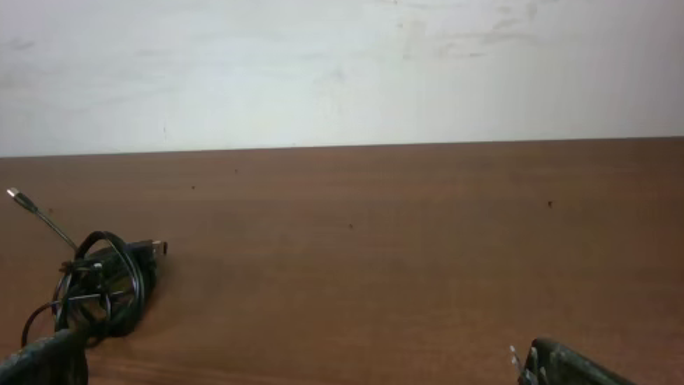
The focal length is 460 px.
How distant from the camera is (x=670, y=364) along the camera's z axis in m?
0.295

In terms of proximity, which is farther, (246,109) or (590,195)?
(246,109)

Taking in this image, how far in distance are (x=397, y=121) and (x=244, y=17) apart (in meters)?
0.242

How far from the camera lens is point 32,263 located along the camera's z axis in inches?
17.03

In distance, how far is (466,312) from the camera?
0.343 metres

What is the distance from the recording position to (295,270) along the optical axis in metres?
0.399

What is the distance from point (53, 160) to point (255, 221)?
42.0cm

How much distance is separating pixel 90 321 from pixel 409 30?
463 millimetres

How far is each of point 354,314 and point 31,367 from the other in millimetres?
290

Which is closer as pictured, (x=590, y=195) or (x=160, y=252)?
(x=160, y=252)

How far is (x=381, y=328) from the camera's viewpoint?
33.5 centimetres

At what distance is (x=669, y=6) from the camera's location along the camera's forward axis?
1.702ft

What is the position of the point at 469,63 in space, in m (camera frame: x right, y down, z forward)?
(0.156, -0.159, 0.571)

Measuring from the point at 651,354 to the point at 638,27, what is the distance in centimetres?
39.5

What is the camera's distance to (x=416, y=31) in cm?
55.8

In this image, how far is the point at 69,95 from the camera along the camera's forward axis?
2.141 ft

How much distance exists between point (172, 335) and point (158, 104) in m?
0.410

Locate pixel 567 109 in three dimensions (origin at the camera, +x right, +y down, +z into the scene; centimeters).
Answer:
(28.1, -10.4, 58.8)

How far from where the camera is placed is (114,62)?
2.030ft

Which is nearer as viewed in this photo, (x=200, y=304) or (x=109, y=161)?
(x=200, y=304)

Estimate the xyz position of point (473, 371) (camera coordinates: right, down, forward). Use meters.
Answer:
(0.084, 0.115, 0.298)

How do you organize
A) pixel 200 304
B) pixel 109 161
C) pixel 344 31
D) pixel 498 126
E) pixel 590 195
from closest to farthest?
1. pixel 200 304
2. pixel 590 195
3. pixel 344 31
4. pixel 498 126
5. pixel 109 161

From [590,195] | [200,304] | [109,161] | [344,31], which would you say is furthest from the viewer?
[109,161]
